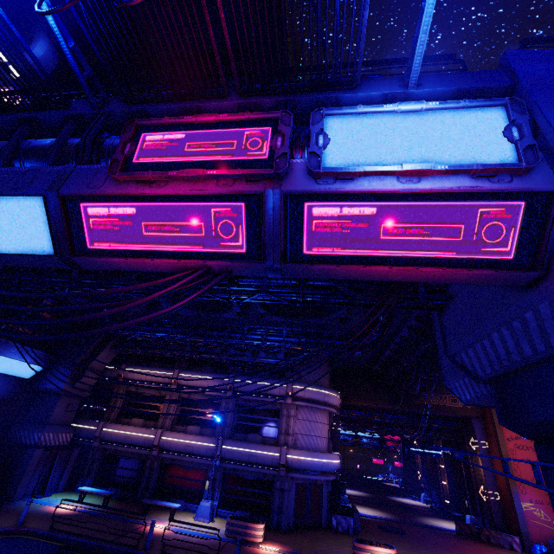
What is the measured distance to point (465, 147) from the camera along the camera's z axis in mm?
4852

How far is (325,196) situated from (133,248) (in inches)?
172

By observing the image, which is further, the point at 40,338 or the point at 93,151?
the point at 93,151

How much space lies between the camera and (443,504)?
32.4 meters

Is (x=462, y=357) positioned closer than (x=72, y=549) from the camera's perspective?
Yes

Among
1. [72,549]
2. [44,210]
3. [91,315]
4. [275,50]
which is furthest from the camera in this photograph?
[275,50]

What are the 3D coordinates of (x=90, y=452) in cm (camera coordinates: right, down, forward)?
(-1482, 1392, 2200)

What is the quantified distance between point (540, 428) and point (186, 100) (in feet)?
37.9

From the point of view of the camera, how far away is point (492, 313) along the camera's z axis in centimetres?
647

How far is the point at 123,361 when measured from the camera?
85.1ft

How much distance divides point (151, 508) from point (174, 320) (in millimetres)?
13362

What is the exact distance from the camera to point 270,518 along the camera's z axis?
62.0 feet

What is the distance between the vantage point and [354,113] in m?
5.46

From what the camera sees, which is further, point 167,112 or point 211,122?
point 167,112

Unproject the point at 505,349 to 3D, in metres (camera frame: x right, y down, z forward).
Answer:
(5.44, 1.72, 6.59)

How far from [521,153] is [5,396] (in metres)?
29.9

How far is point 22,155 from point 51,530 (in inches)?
694

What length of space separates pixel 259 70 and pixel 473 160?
4981 mm

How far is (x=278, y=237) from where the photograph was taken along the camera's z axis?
555 cm

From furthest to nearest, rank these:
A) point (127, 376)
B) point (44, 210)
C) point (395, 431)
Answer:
1. point (395, 431)
2. point (127, 376)
3. point (44, 210)

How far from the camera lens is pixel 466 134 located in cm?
495

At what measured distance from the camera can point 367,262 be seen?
5469mm

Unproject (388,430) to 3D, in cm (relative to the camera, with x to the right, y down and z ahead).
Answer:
(1276, 1763, 3178)
